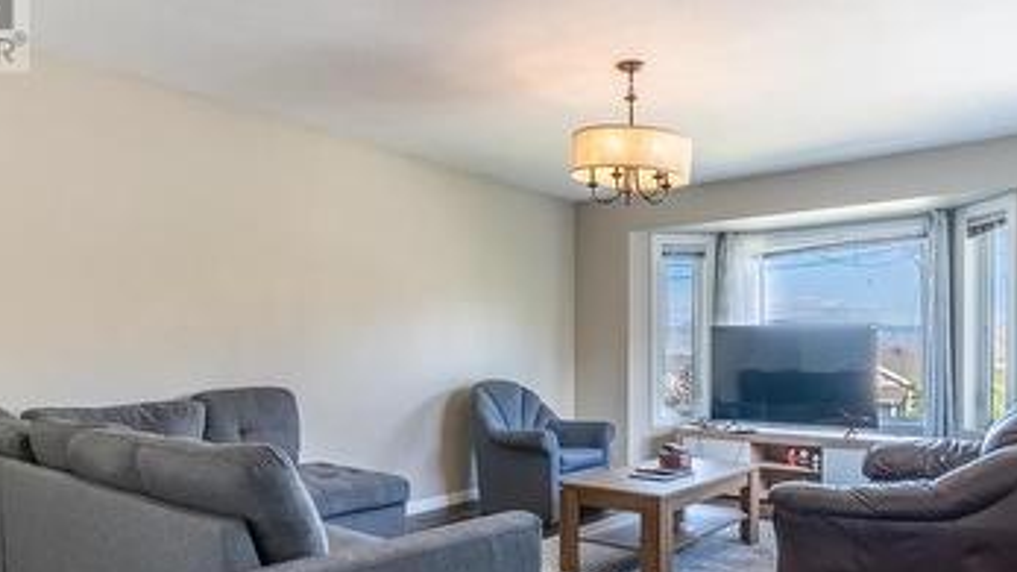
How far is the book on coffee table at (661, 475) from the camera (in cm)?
395.5
